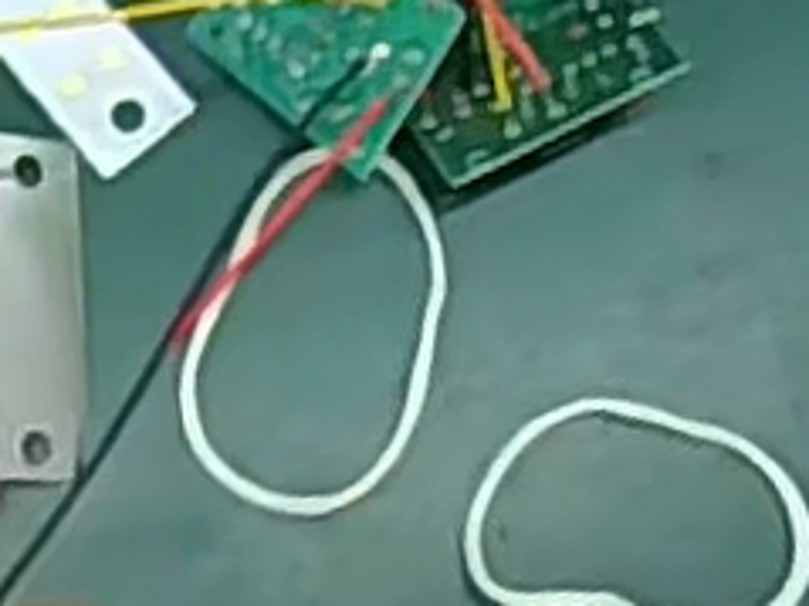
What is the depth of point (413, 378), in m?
0.286
